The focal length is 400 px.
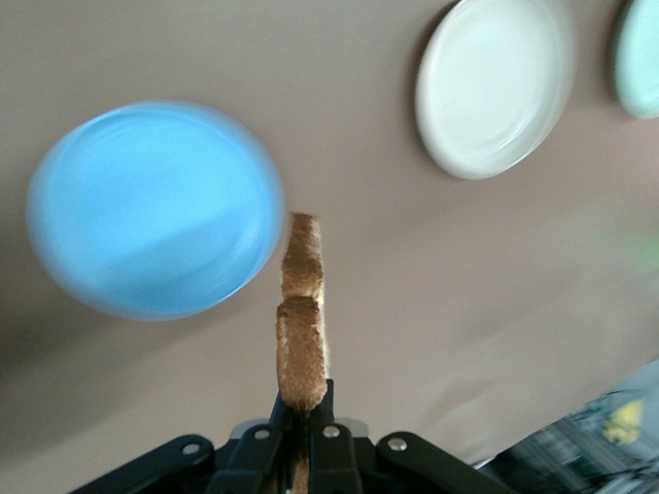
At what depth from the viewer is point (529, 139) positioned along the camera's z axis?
0.486m

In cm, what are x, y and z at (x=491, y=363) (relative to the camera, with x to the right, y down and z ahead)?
(26.3, 18.6, 65.7)

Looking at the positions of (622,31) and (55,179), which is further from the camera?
(622,31)

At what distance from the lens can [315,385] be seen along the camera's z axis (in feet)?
0.438

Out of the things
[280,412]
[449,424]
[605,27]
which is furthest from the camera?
[449,424]

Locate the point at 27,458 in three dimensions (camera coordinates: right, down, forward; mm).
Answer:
(-324, 220, 421)

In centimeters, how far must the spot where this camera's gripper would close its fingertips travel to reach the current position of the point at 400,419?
51.6

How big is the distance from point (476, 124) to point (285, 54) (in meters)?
0.228

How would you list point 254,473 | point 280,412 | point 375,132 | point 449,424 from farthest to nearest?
point 449,424, point 375,132, point 280,412, point 254,473

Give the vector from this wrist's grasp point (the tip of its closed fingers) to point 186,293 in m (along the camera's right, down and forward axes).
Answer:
(-0.138, -0.019, 0.240)

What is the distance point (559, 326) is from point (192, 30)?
702 millimetres

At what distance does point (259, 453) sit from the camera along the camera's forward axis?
0.352ft

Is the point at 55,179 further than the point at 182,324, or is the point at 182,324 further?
the point at 182,324

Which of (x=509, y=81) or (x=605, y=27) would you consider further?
(x=605, y=27)

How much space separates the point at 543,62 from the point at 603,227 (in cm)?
31.5

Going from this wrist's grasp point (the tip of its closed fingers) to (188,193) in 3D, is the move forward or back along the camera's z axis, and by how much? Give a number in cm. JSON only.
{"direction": "forward", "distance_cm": 20.8}

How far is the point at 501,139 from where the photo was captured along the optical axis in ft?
1.575

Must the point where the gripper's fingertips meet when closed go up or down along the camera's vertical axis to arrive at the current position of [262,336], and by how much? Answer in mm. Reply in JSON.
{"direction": "down", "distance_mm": 38}

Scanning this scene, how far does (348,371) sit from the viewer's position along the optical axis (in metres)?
0.545

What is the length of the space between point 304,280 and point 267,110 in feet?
0.900

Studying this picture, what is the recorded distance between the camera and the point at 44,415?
0.410m

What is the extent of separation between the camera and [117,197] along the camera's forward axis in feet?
1.153

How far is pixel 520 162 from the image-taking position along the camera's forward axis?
518 mm

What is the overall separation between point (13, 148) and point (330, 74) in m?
0.278

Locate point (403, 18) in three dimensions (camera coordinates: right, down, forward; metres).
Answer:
(0.070, -0.232, 0.394)

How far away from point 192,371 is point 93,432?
0.123 metres

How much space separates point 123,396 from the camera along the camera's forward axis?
435 mm
